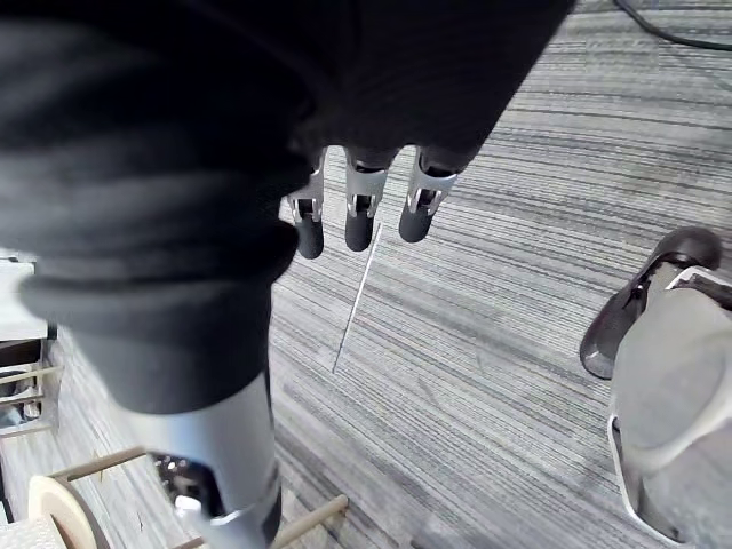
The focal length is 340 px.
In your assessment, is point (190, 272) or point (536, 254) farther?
point (536, 254)

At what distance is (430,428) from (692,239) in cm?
43.5

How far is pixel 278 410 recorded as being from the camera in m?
0.842

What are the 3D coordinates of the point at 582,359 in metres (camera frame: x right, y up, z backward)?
(0.296, -0.092, -0.449)

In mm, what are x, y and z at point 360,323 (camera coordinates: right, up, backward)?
(11, -67, -677)

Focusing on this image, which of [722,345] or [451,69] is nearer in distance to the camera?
[451,69]

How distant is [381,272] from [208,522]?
583 millimetres

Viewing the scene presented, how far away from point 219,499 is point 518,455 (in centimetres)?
54.7

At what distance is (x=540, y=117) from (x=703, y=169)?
0.195 meters

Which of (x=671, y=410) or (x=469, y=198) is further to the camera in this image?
(x=469, y=198)

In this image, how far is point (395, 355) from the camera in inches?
24.79

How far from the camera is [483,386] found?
0.532m

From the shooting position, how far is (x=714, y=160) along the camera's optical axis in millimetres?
370

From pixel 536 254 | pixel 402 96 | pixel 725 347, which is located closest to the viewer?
pixel 402 96

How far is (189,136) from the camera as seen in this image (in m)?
0.044

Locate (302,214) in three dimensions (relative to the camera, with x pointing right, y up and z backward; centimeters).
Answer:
(-2.4, 3.4, -15.7)

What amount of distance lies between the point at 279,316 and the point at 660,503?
2.424 feet

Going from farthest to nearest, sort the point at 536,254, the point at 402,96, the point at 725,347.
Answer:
the point at 536,254 → the point at 725,347 → the point at 402,96

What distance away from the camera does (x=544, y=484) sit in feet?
1.581

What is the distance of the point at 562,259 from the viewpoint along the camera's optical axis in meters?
0.463

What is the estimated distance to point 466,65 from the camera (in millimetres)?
64

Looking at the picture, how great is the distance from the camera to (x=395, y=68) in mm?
62

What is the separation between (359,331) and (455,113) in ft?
2.018
